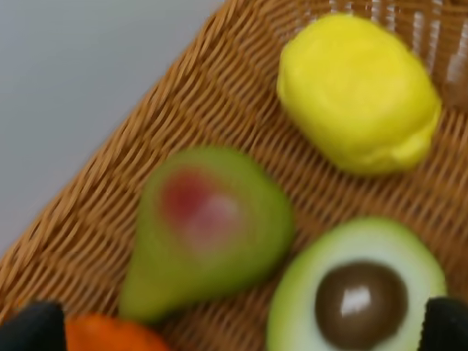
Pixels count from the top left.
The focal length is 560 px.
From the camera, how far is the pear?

0.209m

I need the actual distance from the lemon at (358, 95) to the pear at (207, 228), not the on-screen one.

0.080m

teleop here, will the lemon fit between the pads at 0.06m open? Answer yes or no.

no

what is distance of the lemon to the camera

0.223m

